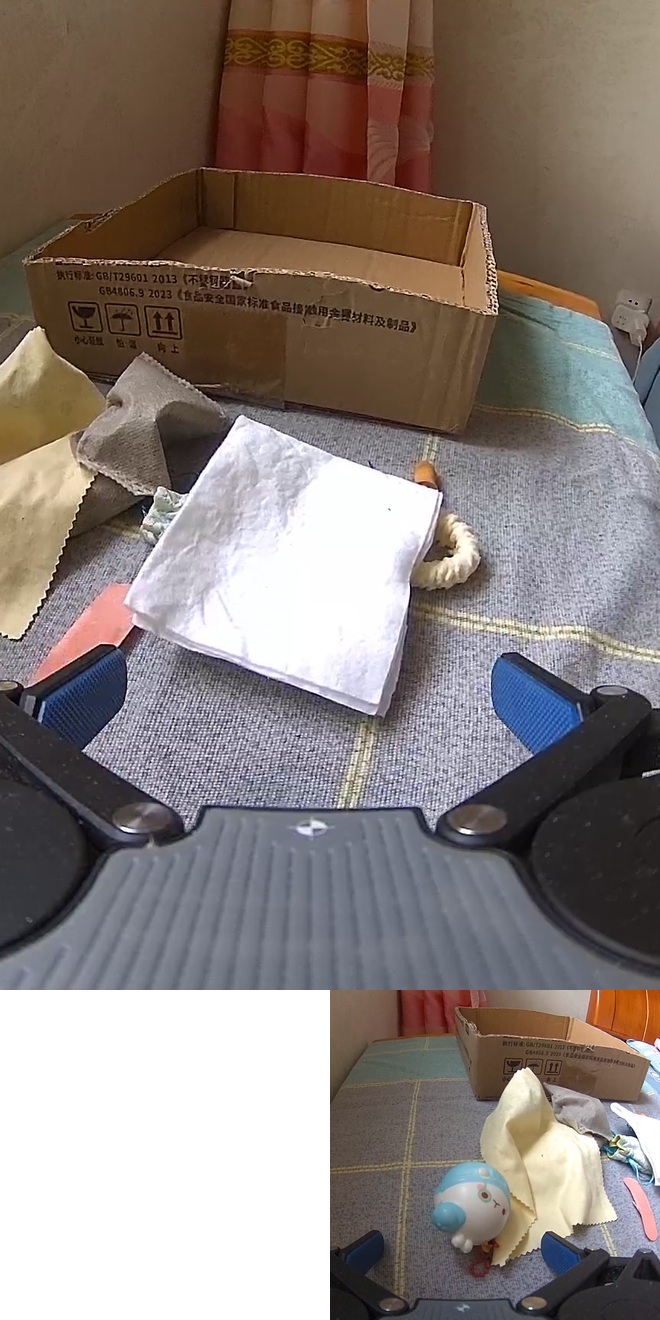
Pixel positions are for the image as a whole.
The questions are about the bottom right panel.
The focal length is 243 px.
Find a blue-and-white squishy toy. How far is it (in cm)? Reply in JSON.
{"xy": [473, 1206], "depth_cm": 12.2}
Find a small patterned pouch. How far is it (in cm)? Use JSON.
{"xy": [627, 1149], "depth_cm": 18.9}
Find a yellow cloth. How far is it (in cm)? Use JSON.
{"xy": [543, 1172], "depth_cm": 17.8}
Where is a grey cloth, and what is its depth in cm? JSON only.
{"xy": [579, 1110], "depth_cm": 20.4}
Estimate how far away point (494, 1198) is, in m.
0.127
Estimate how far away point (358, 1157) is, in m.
0.204
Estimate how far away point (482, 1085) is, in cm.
24.5
